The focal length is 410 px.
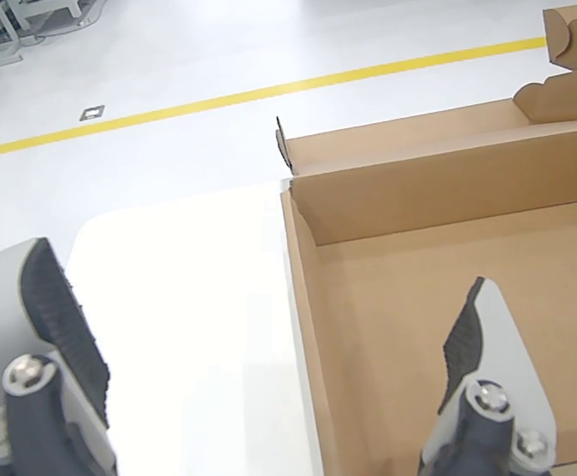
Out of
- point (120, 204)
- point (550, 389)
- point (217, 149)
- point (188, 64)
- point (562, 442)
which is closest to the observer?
point (562, 442)

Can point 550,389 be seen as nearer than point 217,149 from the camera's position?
Yes

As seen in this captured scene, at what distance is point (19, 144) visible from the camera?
210.4 cm

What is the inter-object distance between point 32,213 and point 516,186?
187.4 cm

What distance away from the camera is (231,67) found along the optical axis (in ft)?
7.547

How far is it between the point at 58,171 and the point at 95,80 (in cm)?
88.4

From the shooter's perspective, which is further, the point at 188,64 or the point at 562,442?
the point at 188,64

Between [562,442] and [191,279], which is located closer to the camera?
[562,442]

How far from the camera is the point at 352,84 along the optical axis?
78.68 inches

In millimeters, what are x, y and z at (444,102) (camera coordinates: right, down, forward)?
(663, -572, 1797)

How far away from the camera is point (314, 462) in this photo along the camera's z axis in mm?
253

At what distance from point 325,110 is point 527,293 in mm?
1686

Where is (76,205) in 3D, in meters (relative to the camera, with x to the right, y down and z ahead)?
(-0.902, -0.140, 1.686)

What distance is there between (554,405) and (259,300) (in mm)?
218

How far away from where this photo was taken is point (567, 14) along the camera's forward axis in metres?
0.481

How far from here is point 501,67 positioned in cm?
192.2

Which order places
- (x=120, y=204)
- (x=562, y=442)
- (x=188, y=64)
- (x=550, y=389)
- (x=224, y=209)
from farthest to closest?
(x=188, y=64), (x=120, y=204), (x=224, y=209), (x=550, y=389), (x=562, y=442)

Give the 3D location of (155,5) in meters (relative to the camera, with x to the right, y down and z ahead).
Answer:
(-1.046, -1.829, 3.200)

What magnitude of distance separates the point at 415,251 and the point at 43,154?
2179 millimetres

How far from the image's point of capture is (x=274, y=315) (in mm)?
335

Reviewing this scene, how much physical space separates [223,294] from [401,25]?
95.90 inches

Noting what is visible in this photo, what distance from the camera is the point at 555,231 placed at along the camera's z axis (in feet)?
1.129

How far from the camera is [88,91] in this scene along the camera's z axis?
237.7cm
